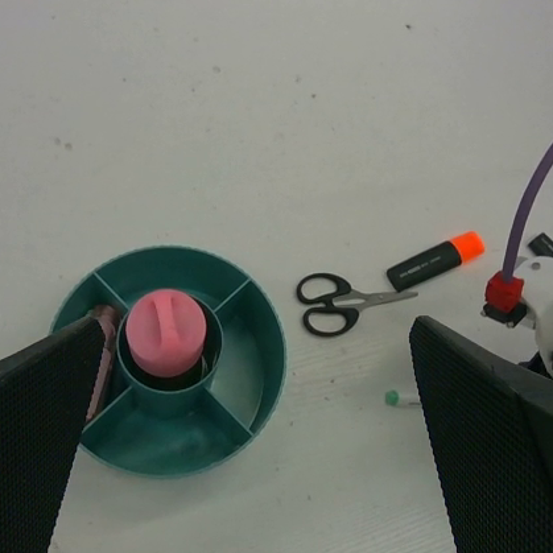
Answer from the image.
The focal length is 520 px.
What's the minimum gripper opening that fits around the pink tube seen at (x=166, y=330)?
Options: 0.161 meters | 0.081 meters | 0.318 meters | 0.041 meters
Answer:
0.041 meters
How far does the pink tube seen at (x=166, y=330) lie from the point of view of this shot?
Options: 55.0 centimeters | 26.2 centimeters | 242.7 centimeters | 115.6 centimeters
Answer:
26.2 centimeters
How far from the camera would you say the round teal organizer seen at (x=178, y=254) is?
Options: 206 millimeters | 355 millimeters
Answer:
355 millimeters
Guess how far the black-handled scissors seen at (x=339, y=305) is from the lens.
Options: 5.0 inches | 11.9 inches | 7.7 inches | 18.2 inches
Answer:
18.2 inches
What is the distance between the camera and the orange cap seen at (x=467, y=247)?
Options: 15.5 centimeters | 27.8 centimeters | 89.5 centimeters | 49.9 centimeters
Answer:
49.9 centimeters
